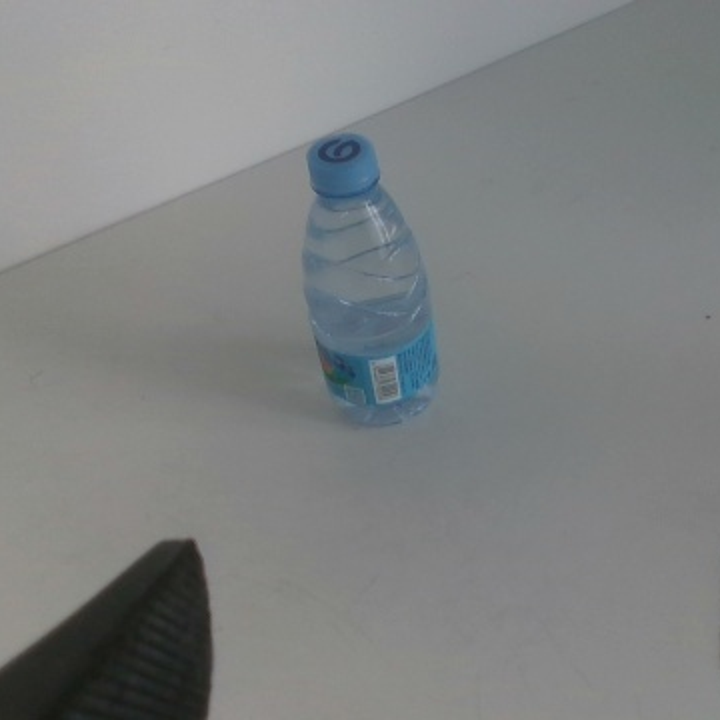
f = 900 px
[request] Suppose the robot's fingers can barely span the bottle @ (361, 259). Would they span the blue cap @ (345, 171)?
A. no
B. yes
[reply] B
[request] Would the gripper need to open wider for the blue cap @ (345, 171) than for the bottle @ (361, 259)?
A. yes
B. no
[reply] B
